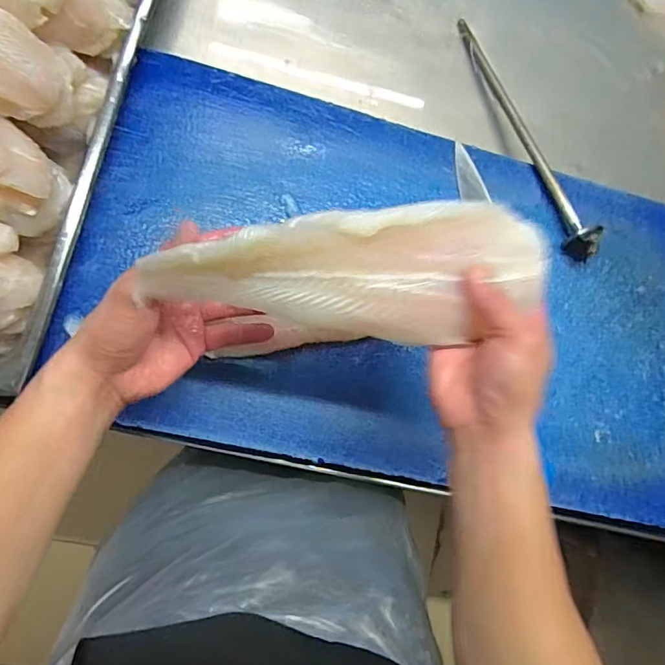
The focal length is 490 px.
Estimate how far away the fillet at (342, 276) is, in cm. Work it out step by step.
Edge pixels: (135, 287), (548, 269)
Actual size ≈ 27.9 cm
Apparent size = √((548 - 135)² + (287 - 269)²) = 413 px
Depth = focal length · actual size / apparent size = 490 · 27.9 / 413 = 33.1 cm
